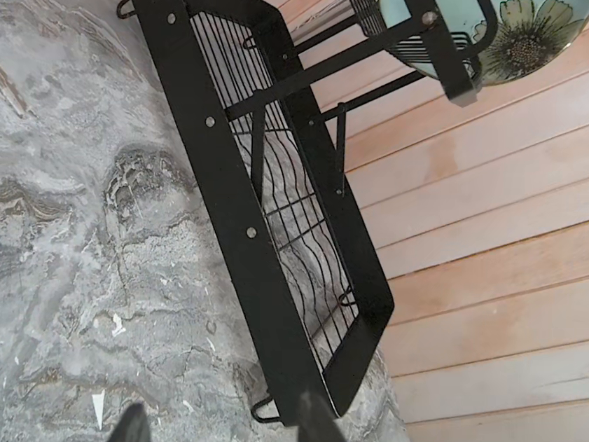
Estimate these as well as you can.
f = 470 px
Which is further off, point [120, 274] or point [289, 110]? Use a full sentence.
Between point [289, 110] and point [120, 274], the one that lies farther from the camera is point [289, 110].
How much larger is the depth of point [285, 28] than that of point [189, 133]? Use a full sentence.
Along the optical axis, point [285, 28] is offset behind point [189, 133] by 23.3cm.
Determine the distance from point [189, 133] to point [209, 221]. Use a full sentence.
distance from point [189, 133] to point [209, 221] is roughly 8.6cm
